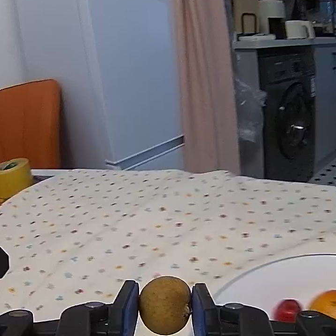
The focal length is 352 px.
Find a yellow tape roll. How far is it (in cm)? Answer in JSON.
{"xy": [10, 177], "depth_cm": 59.0}
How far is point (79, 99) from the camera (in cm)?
111.5
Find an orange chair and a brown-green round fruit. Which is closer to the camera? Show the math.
Orange chair: at (21, 121), depth ≈ 119.4 cm
Brown-green round fruit: at (165, 305), depth ≈ 12.7 cm
Compare the depths: 12.7 < 119.4
Answer: brown-green round fruit
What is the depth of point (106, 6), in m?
0.945
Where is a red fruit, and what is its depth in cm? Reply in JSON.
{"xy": [287, 310], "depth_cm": 25.6}
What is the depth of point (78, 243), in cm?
43.0
